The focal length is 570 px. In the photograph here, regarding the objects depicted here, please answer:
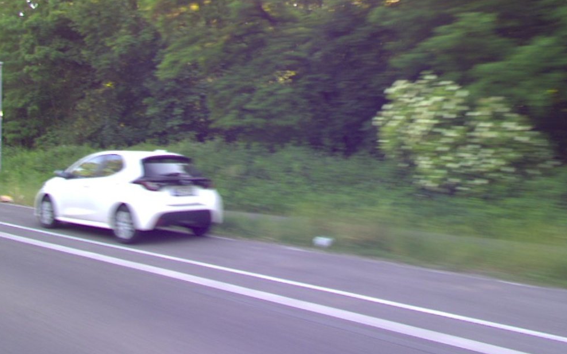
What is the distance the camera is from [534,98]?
11664 mm

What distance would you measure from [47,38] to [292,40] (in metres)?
19.2

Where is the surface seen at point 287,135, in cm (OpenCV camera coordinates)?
(12, -136, 1929)

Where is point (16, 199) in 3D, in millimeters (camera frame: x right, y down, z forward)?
(-7506, 619, 15939)

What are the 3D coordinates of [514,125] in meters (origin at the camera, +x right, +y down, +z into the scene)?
(4.64, -1.01, 11.66)

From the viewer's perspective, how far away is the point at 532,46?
12.4m

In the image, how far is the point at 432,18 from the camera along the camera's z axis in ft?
45.3

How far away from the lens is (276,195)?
1483 cm

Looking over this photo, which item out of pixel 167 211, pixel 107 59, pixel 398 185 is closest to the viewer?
pixel 167 211

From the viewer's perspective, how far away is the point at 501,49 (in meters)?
13.6

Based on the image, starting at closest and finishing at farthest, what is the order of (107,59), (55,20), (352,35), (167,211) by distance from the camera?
(167,211), (352,35), (107,59), (55,20)

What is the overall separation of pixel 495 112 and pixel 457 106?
0.80 meters

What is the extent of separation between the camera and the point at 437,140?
1251cm

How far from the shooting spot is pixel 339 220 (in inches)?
385

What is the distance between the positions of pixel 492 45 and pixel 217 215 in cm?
709

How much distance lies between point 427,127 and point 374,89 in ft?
17.3

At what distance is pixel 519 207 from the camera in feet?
36.9

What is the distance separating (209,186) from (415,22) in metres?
7.51

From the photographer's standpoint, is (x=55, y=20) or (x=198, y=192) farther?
(x=55, y=20)

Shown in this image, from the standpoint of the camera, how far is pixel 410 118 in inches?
528

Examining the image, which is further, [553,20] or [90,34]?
[90,34]

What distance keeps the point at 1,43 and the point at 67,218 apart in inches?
1033
